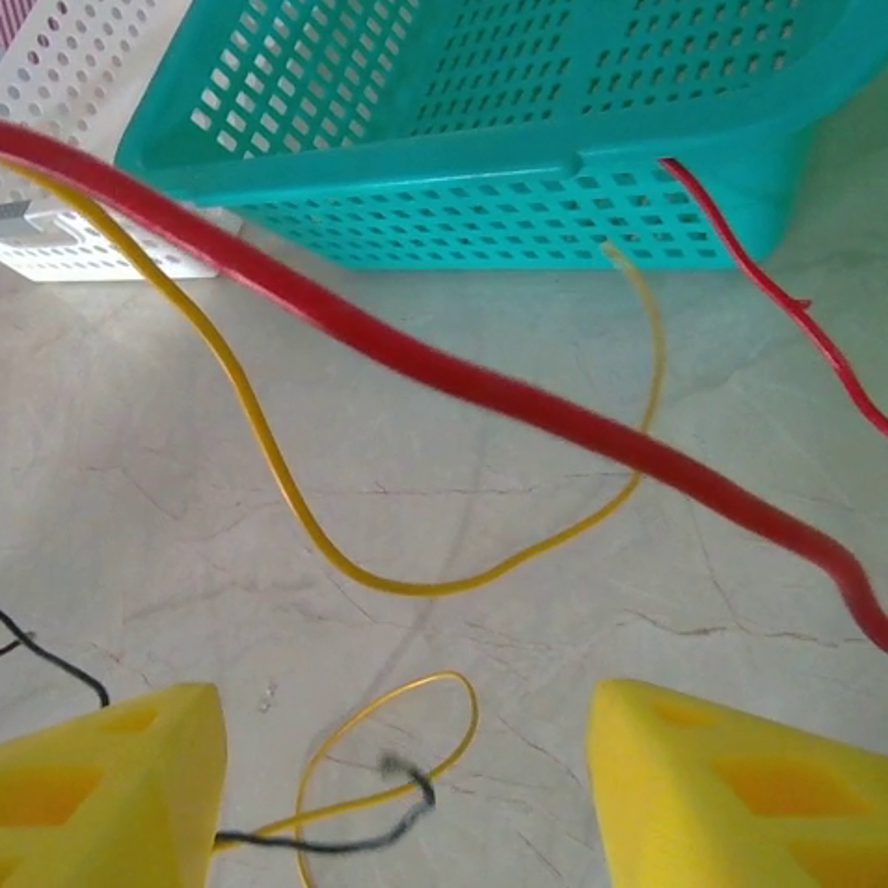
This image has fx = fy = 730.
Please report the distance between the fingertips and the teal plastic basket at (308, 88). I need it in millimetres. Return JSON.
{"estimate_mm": 318}
